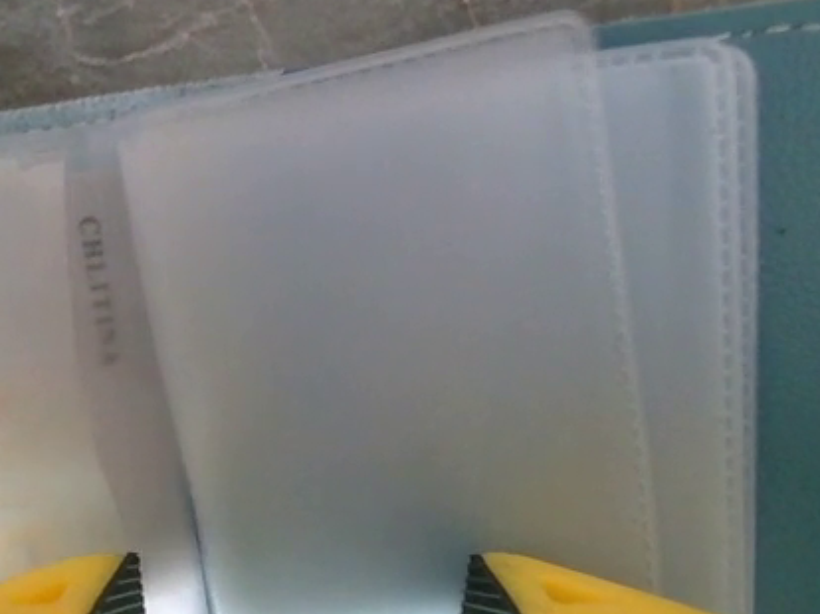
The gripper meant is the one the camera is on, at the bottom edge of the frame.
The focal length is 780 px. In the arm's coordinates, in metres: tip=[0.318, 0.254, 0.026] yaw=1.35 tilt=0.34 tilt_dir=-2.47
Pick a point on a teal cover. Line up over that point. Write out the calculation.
Teal cover: pixel (819, 323)
Spot straight below the gripper: (307, 581)
Gap right in the picture ≈ 0.053 m
Gap up in the picture ≈ 0.035 m
Picture right, in the arm's axes = (cos(yaw), sin(yaw)) = (cos(1.35), sin(1.35)) = (0.219, 0.976)
Picture up, in the arm's axes = (-sin(yaw), cos(yaw)) = (-0.976, 0.219)
Move = gap right × picture right + gap up × picture up = 0.053 × (0.219, 0.976) + 0.035 × (-0.976, 0.219) = (-0.023, 0.059) m
Goal = tip + move = (0.318, 0.254) + (-0.023, 0.059) = (0.295, 0.313) m
Distance to move = √((-0.023)² + 0.059²) = 0.063 m
Already lined up (within 0.02 m)? 0.063 ≥ 0.02, so no
